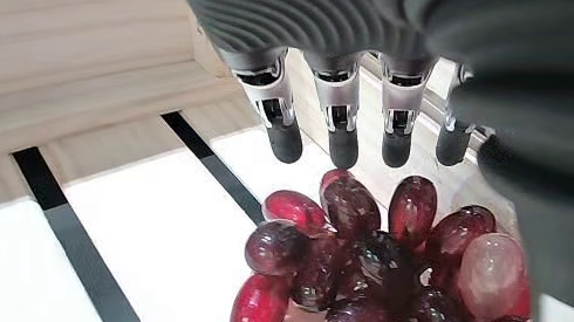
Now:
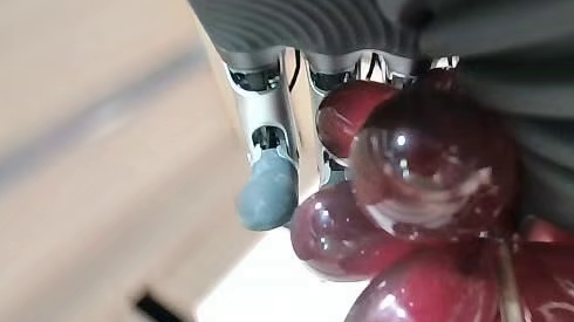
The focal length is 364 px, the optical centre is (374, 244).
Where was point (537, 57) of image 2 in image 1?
on the gripper
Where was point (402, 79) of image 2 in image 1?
on the gripper
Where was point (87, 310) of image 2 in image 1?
out of view
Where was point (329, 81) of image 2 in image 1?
on the gripper
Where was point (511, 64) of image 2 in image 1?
on the gripper
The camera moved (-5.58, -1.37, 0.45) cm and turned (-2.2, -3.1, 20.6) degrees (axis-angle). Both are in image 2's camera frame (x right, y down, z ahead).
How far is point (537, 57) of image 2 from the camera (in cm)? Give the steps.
In image 1: it moves with the camera, so can't triangulate
Estimated depth: about 4.9 cm
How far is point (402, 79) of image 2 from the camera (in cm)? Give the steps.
In image 1: it moves with the camera, so can't triangulate
Estimated depth: about 11.3 cm
